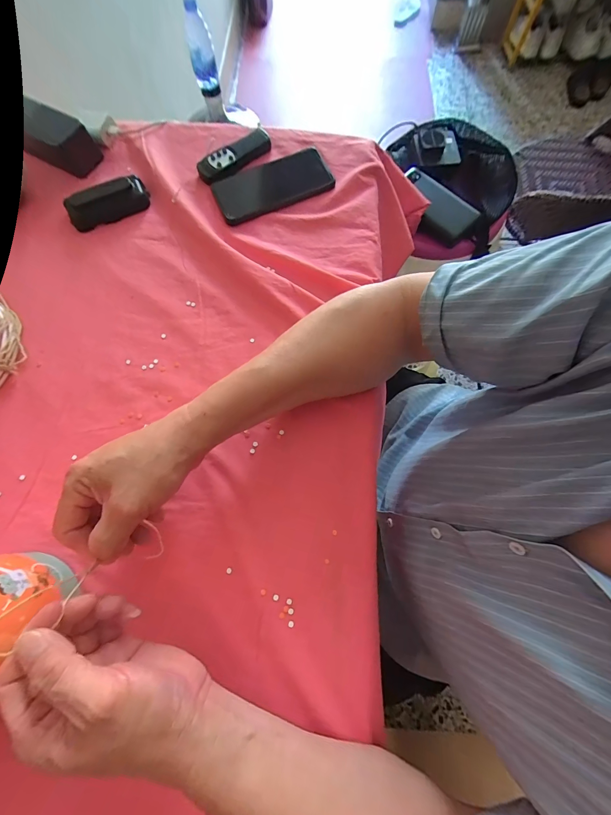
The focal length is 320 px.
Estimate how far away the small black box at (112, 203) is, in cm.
43.1
